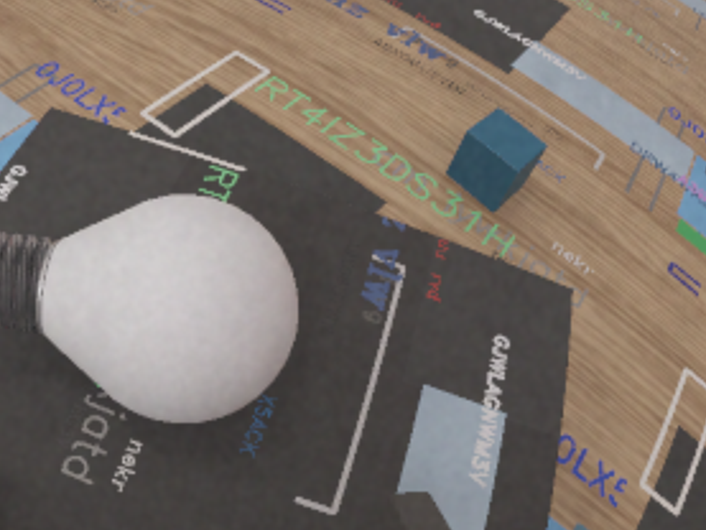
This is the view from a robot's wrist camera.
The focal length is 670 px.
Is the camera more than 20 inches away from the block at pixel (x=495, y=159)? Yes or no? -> No
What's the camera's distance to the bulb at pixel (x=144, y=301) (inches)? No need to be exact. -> Its depth is about 5 inches.
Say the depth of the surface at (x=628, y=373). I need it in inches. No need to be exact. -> Maybe 11 inches.
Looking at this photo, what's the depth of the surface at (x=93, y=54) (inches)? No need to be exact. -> The camera is 12 inches from the surface at (x=93, y=54).
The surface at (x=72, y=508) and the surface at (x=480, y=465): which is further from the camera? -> Probably the surface at (x=480, y=465).
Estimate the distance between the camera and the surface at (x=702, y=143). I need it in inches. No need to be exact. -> Its depth is about 16 inches.
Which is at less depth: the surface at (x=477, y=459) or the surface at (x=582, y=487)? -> The surface at (x=477, y=459) is closer.
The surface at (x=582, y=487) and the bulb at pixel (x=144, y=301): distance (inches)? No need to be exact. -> I'd say 7 inches.
